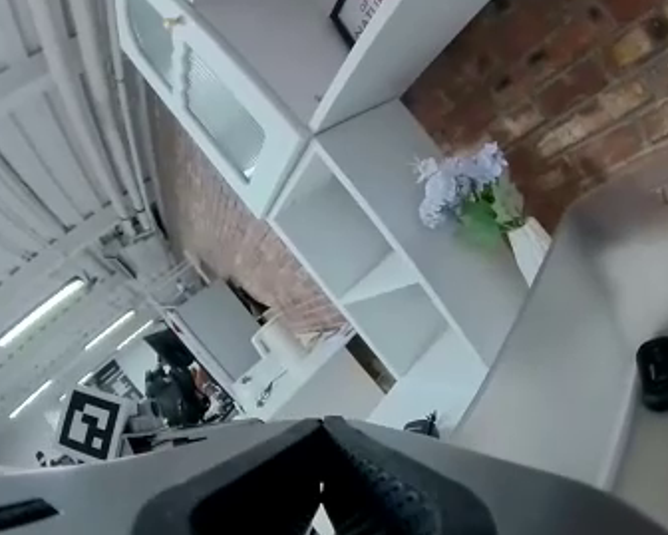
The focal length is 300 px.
### Tell me the distance between the camera and pixel 438,160. Give it in centimeters.
50.7 cm

### Which one's further back, pixel 436,158 or pixel 313,158?
Pixel 436,158

### Depth of pixel 386,203 from the viewer in centimeters?
42.7 cm

### Pixel 76,440 and pixel 52,281: which is further from the camera?
Pixel 52,281

### What depth would a depth sensor at the camera report for pixel 72,345 in centimeters?
344.0 cm

### Measure how far pixel 438,160 and pixel 76,440 are from each other. Give it in centimeters.
61.9 cm

### How much is the distance from pixel 52,281 to pixel 436,158 in centimeters?
417.3 cm

